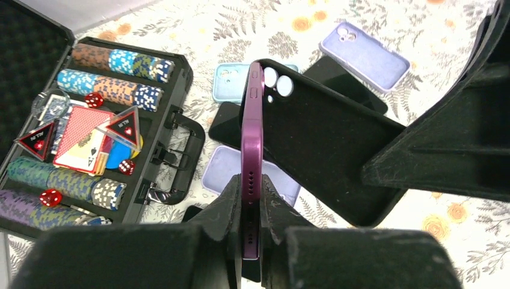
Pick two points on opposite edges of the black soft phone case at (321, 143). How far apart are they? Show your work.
Real size ≈ 6.9 cm
Endpoints: (301, 185), (345, 97)
Apparent size = √((345 − 301)² + (185 − 97)²) = 98 px
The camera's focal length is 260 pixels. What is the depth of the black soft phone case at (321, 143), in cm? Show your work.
Distance = focal length × real size ÷ apparent size = 260 × 6.9 ÷ 98 = 18.3 cm
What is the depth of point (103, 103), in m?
0.409
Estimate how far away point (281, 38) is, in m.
0.487
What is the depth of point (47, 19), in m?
0.423
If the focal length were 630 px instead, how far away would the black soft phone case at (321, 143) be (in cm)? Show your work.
Distance = focal length × real size ÷ apparent size = 630 × 6.9 ÷ 98 = 44.4 cm
